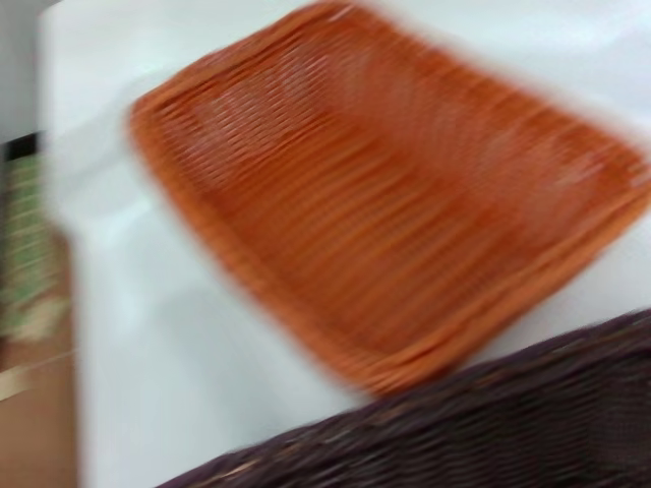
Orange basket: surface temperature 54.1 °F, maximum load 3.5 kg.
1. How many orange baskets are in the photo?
One
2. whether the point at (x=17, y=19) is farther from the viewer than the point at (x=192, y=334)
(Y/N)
Y
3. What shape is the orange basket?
Rectangular with rounded corners
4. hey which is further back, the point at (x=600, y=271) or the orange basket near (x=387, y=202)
The orange basket near (x=387, y=202)
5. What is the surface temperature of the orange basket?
The orange basket's surface temperature is 54.1 °F.
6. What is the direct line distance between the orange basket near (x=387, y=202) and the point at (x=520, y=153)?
10.3 cm
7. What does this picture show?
A blurry view of an empty orange woven basket on a white surface, with part of a dark woven item in the foreground.
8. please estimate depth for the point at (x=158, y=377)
40.6 cm
